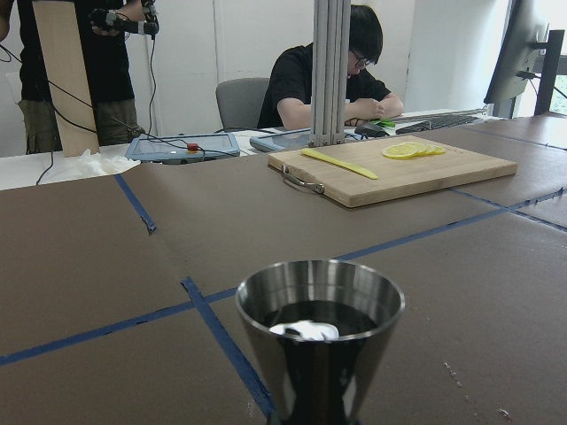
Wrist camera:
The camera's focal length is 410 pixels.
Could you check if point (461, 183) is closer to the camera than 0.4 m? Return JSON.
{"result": false}
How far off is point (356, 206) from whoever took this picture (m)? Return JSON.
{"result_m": 0.527}
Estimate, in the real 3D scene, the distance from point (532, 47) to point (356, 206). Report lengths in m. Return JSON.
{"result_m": 1.121}
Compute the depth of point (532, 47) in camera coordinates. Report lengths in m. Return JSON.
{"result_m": 1.264}
